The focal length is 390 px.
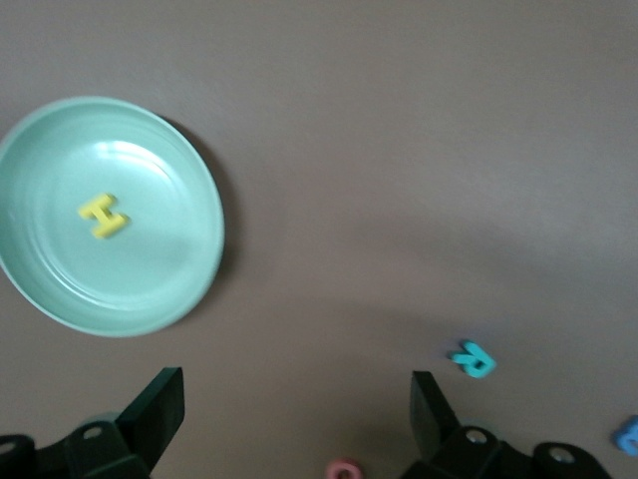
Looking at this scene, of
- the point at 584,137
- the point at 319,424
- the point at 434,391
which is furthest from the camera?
the point at 319,424

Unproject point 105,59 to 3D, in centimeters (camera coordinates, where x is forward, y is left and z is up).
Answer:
(32.2, 18.3, 15.5)

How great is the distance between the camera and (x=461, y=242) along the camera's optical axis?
1.145 feet

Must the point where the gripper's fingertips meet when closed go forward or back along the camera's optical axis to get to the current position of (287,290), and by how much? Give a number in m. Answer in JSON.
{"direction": "forward", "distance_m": 0.193}

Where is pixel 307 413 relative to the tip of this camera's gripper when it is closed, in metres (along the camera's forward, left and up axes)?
(0.216, 0.004, -0.105)

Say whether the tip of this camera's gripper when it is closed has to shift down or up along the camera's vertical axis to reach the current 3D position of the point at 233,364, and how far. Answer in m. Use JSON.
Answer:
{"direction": "down", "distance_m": 0.054}

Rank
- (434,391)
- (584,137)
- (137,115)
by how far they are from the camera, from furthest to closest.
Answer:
(584,137) → (137,115) → (434,391)

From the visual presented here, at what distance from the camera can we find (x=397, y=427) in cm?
38.3

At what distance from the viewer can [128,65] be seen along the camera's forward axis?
323 millimetres

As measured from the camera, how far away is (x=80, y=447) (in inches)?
3.84

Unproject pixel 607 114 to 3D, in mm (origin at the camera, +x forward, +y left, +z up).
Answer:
(329, -245, 111)

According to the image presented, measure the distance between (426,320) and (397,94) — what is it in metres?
0.205

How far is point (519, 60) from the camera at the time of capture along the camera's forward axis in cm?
32.1

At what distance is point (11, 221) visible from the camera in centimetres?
33.0

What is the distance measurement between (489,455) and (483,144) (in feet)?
0.957

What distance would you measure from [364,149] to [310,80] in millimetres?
73

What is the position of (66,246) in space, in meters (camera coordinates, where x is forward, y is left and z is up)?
(0.344, 0.230, -0.003)

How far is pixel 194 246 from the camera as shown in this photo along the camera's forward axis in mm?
339

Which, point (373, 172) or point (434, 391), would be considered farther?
point (373, 172)

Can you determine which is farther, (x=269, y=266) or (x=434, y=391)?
(x=269, y=266)

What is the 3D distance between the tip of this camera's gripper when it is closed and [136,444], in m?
0.068

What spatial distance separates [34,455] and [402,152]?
30.6 cm

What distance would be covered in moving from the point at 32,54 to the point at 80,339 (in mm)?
255

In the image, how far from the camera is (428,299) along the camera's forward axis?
359 mm

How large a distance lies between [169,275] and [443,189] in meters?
0.255

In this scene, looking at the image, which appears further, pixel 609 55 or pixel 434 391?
pixel 609 55

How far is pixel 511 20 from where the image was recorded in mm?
316
